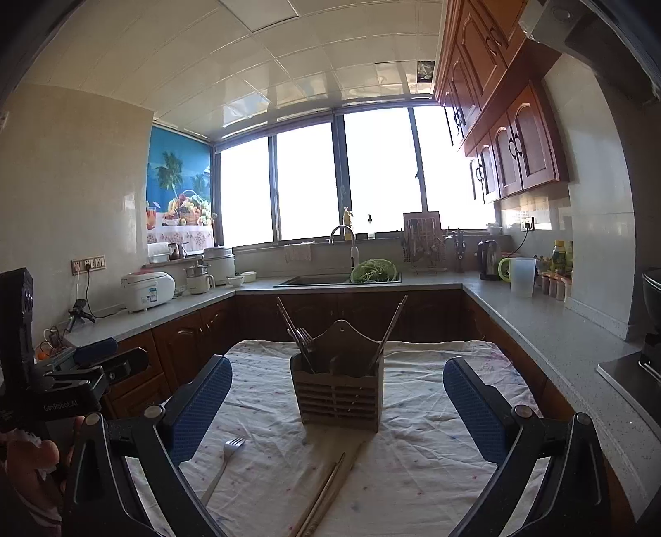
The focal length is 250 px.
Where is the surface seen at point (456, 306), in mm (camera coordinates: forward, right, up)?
(1285, 662, -125)

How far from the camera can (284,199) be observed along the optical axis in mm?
2245

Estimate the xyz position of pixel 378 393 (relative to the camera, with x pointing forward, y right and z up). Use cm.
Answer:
(36.9, 6.6, -17.3)

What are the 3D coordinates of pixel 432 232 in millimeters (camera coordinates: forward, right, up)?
(1617, 652, 343)

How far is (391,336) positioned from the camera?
1414 millimetres

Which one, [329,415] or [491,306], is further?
[491,306]

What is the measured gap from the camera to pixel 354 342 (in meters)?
0.431

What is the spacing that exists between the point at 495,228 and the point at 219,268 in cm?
218.4

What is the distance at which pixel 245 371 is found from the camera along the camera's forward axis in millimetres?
628

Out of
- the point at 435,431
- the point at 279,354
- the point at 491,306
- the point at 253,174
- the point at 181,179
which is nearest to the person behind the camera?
the point at 435,431

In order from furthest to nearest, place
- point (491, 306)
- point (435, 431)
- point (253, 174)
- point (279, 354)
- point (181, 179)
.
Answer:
point (253, 174), point (181, 179), point (491, 306), point (279, 354), point (435, 431)

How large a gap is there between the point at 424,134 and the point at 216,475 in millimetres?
2399

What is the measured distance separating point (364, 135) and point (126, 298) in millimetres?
2178

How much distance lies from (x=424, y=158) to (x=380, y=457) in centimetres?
213.6

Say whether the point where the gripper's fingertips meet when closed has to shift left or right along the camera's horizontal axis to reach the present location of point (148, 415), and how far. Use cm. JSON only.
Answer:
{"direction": "left", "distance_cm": 6.3}

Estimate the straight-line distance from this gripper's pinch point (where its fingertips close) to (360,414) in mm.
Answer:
315

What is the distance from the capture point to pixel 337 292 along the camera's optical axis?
145.3cm

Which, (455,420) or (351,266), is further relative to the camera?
(351,266)

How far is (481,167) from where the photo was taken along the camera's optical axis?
1.371 metres

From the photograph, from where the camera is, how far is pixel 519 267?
871mm

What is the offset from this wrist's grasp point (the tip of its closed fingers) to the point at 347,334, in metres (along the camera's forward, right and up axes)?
(0.305, 0.018, -0.051)

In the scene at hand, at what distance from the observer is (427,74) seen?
130.7 centimetres

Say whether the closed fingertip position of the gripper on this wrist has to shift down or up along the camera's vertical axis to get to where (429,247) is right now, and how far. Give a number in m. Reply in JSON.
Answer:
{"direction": "up", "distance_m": 0.278}

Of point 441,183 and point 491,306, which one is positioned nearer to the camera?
point 491,306

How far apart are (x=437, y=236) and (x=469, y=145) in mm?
711

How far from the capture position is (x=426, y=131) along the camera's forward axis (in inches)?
71.28

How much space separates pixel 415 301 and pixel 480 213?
110.6cm
